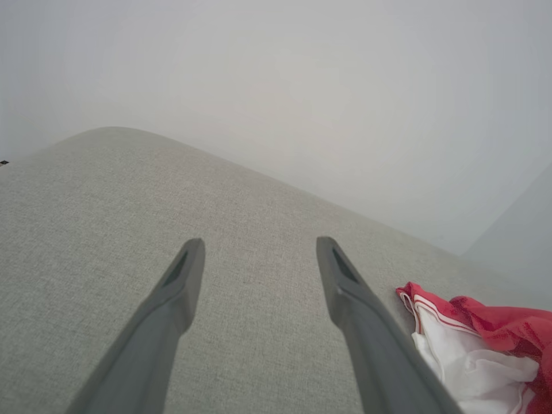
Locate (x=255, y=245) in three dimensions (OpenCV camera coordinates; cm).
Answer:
(-2.3, 4.3, 31.6)

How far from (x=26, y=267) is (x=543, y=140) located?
799 millimetres

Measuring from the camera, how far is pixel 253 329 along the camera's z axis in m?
0.25

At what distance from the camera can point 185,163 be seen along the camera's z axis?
40.7cm

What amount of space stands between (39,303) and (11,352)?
3.7cm

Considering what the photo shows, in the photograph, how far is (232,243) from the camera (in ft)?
1.01

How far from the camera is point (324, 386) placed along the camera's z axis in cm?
23.4

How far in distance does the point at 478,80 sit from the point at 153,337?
611 mm

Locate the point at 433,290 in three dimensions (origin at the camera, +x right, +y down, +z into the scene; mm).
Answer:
(196, 104, 360)

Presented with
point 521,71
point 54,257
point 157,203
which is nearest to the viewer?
point 54,257

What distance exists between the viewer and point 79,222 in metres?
0.27

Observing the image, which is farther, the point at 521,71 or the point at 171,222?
the point at 521,71

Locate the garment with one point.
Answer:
(507,340)

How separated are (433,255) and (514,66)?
34.9 cm

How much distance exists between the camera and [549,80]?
1.531ft

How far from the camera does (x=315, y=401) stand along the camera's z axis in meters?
0.22

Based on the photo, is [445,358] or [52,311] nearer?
[52,311]

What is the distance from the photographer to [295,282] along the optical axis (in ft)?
0.97
